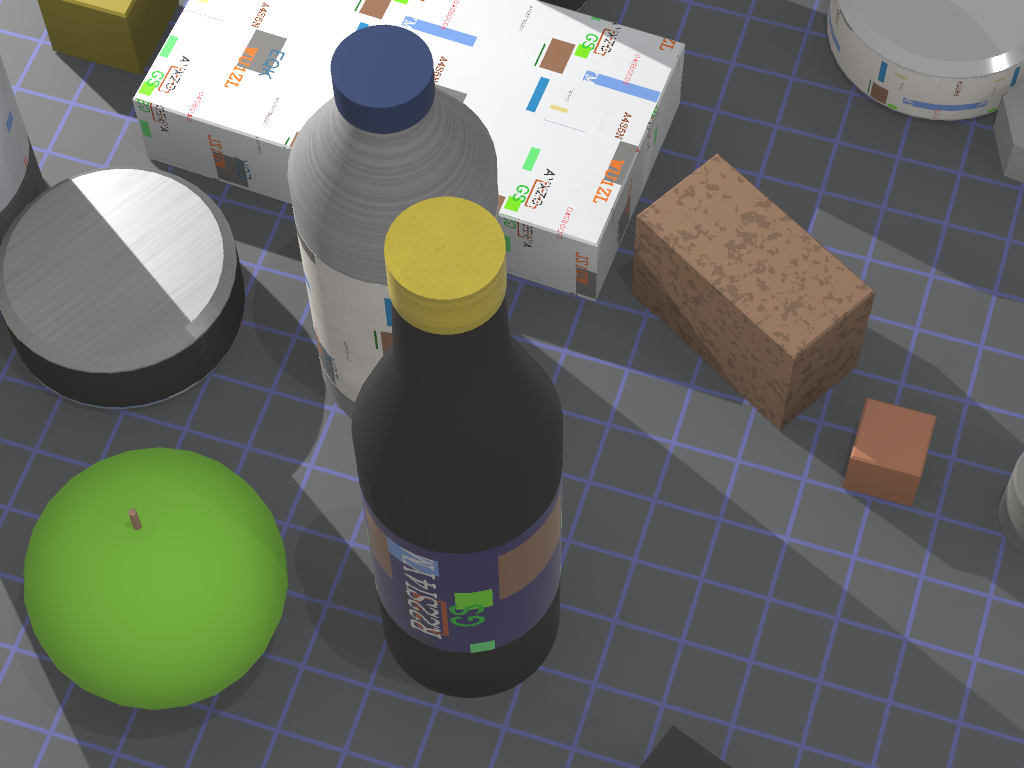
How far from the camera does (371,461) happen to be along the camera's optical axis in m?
0.620

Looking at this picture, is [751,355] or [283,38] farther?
[283,38]

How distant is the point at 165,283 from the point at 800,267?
0.219 metres

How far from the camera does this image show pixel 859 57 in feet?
2.747

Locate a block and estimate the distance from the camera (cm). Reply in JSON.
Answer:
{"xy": [889, 452], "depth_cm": 75.4}

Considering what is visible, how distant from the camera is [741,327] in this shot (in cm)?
75.7

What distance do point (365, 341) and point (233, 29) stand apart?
0.159 m

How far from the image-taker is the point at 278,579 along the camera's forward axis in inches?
27.90

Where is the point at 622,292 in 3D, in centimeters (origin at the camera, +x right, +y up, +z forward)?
(4.0, 3.3, 81.3)

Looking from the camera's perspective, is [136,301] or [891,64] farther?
[891,64]

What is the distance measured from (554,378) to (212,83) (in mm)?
165

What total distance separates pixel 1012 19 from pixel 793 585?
0.764 feet

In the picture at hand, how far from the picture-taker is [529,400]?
1.995 feet

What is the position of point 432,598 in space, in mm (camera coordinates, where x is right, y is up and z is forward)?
(-24, -64, 670)

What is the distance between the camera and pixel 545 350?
31.58 inches

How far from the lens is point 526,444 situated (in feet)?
2.007

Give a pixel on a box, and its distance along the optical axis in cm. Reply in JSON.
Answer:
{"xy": [501, 58], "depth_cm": 81.7}

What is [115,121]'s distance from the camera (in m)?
0.853

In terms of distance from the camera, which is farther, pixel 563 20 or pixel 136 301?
pixel 563 20
